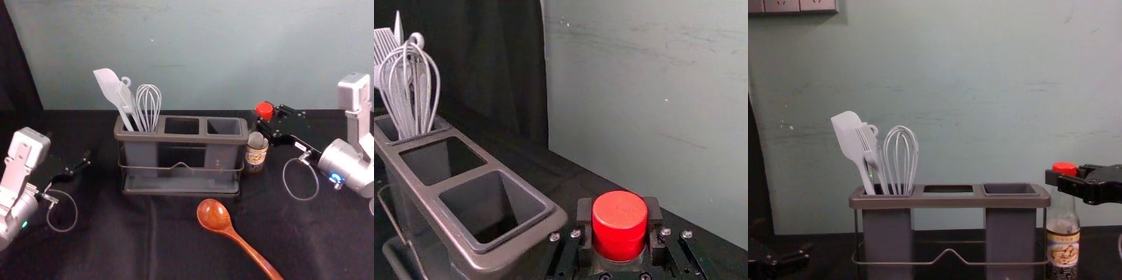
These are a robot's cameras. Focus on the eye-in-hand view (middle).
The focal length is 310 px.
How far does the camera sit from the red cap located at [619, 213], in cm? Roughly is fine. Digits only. 13
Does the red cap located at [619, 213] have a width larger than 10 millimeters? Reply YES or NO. YES
